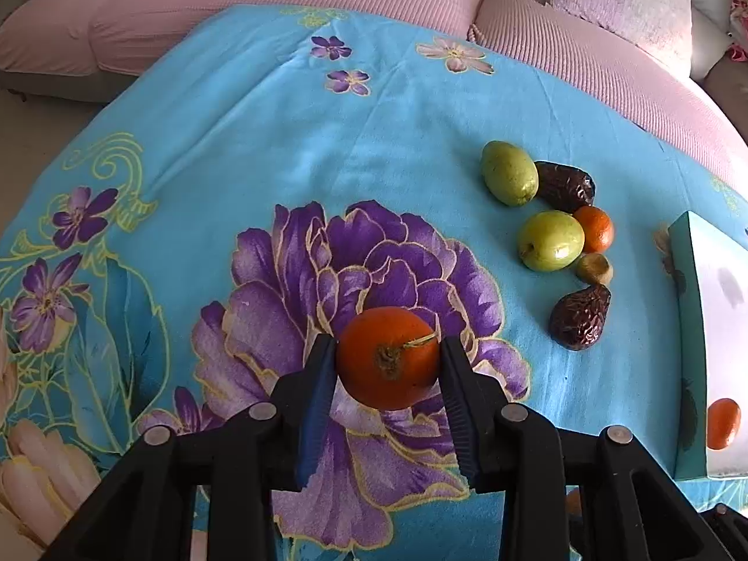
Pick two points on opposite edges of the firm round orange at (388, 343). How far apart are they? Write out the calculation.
Real size ≈ 3.4 cm
Opposite edges: (388, 307), (388, 410)
Apparent size = 410 − 307 = 103 px
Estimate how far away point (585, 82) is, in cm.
41.1
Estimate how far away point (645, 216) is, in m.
0.270
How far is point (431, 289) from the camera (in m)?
0.195
